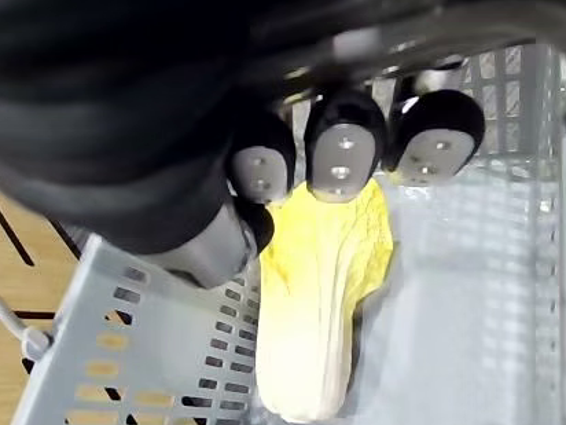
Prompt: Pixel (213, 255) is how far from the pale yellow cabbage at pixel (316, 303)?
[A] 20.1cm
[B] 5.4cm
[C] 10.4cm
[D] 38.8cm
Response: A

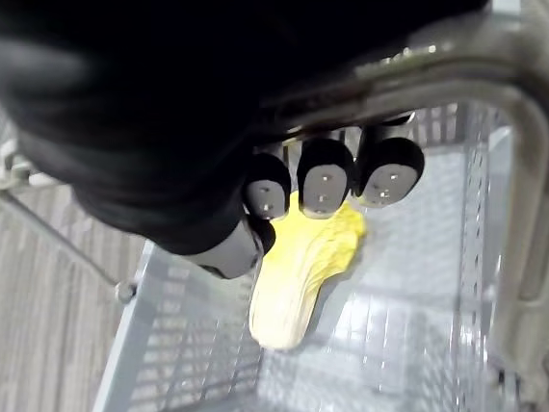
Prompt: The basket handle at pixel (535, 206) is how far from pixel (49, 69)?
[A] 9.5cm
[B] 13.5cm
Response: A

